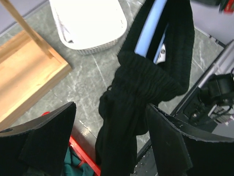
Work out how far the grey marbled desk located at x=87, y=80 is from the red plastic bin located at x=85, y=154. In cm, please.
roughly 25.6 centimeters
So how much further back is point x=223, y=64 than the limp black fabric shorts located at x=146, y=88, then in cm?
roughly 42.3 centimeters
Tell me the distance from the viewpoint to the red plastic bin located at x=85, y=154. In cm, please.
roughly 38.5 centimeters
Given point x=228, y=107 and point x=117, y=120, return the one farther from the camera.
point x=228, y=107
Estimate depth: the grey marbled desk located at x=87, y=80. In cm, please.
roughly 53.4 centimeters
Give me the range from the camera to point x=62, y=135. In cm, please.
roughly 11.4 centimeters
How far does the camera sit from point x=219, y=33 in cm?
roughly 61.0 centimeters
